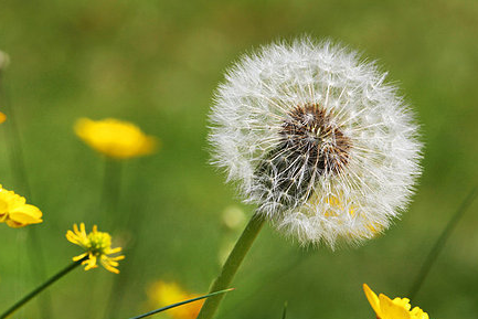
Report the depth value at pixel x=311, y=237. In cm, please. -> About 22.4 centimetres from the camera.
Guess how far pixel x=305, y=172 is from the lens. In cm, please. -> 23.0 centimetres from the camera.
How far into the scene is the dark brown seed center, counting from the camera, in cm? -> It's about 23.0 centimetres away.
Is it more than 47 centimetres from the camera to pixel x=365, y=176? -> no
Kindly provide the distance between the dark brown seed center at x=303, y=156 and the fuzzy white seed sphere at x=315, y=140. In cm, please. -> Approximately 0.5 centimetres.
Camera distance of the fuzzy white seed sphere, in cm? -> The camera is 23.3 centimetres from the fuzzy white seed sphere.
What depth would a depth sensor at the camera report for pixel x=367, y=166, in cm? -> 24.1 centimetres or so.
